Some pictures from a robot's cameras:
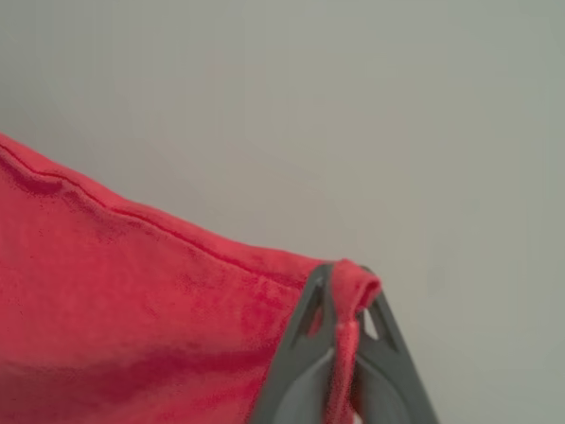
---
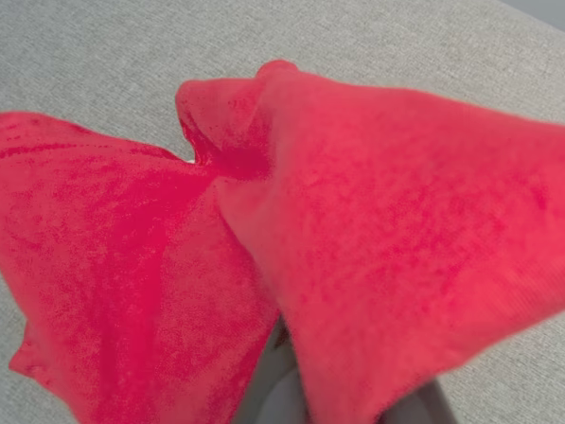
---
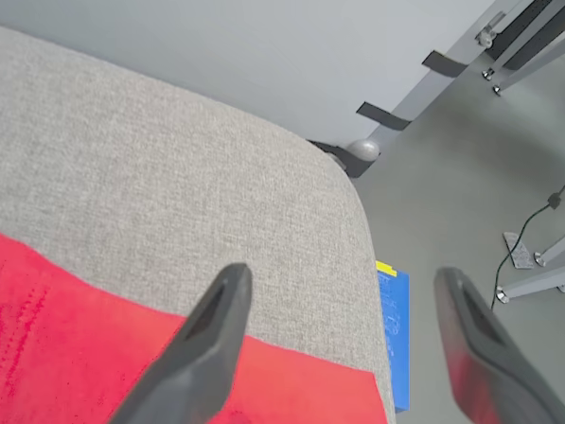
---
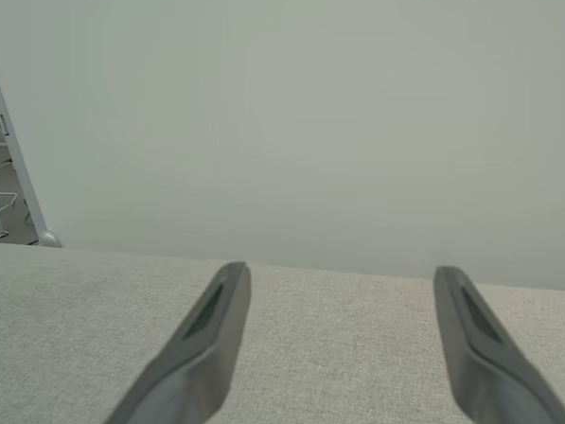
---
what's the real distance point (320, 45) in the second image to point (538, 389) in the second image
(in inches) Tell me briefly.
~9.4 inches
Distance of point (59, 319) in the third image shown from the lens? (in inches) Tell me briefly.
Approximately 7.3 inches.
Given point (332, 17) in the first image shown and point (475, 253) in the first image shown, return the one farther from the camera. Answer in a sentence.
Point (332, 17) in the first image shown is further away.
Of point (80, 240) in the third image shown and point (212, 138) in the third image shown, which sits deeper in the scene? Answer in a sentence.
Point (212, 138) in the third image shown is deeper.
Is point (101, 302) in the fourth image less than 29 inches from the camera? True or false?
True
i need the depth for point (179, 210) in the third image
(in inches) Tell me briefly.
Close to 11.3 inches.
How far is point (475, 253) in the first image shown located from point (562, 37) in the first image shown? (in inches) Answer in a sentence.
I'd say 6.1 inches.
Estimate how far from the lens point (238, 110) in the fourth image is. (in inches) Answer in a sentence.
Its depth is about 25.3 inches.
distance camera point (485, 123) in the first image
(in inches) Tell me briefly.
About 11.8 inches from the camera.
